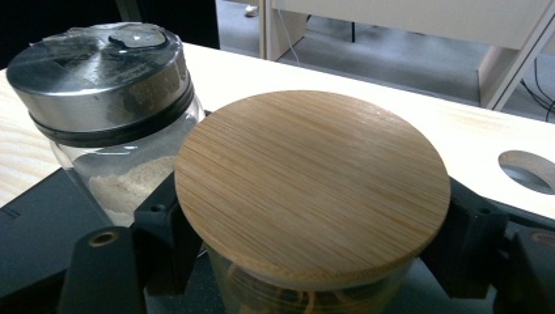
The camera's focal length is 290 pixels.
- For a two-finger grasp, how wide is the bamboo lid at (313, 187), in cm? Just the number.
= 5.7
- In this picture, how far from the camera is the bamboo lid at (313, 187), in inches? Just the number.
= 2.3
